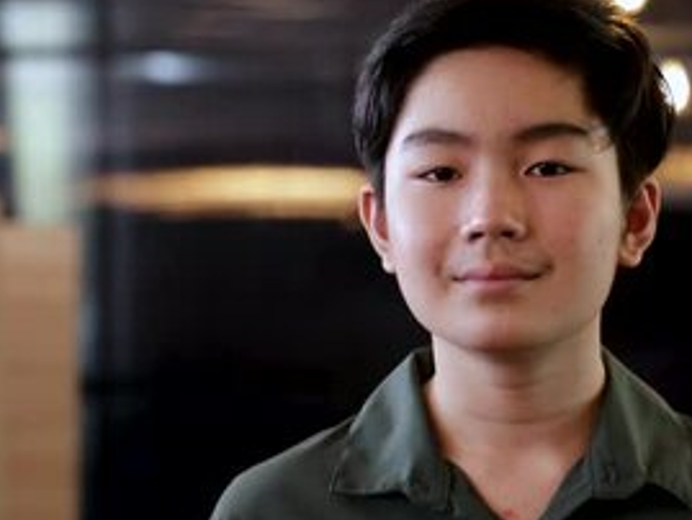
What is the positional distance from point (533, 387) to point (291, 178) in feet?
20.5

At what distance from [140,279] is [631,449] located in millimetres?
6373

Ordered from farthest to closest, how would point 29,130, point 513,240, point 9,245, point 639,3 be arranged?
point 29,130 → point 639,3 → point 9,245 → point 513,240

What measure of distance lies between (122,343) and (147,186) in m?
0.56

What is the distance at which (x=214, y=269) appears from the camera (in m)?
7.41

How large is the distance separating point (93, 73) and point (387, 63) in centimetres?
641

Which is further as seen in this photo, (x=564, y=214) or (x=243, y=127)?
(x=243, y=127)

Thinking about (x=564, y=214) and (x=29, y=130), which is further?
(x=29, y=130)

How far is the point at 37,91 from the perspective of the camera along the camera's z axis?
7.48 m

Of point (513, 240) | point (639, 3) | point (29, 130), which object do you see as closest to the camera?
point (513, 240)

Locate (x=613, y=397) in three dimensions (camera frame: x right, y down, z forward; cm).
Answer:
(15, 8, 118)

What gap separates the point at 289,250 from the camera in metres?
7.34

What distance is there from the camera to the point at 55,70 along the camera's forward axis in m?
7.48

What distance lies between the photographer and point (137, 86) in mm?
7500

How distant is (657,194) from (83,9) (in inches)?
253

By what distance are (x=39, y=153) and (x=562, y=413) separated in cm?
641

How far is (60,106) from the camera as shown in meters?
7.49

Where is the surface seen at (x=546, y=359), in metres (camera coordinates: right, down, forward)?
(0.11, 0.05, 1.15)

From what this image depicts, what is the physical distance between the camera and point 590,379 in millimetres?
1178

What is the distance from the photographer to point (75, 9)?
7.48 meters

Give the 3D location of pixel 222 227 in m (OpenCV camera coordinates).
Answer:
(-0.43, -0.11, 7.41)

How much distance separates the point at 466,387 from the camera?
1.17 metres

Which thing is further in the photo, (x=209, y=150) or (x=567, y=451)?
(x=209, y=150)
